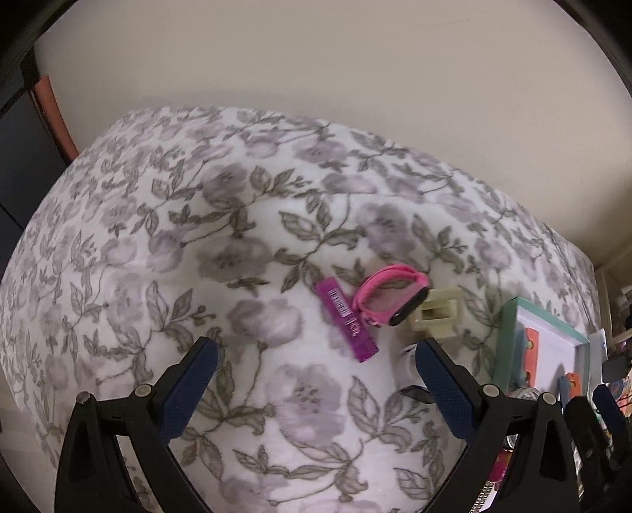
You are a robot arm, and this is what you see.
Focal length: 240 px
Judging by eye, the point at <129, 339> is 19 cm from the camera.
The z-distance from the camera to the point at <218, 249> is 24 cm.
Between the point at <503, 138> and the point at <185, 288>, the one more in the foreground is the point at <185, 288>.
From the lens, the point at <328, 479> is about 15 cm away.
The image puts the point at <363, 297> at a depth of 22 cm.
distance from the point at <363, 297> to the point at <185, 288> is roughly 17 cm
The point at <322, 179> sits 29 cm from the camera.
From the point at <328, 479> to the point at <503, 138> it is 50 cm.
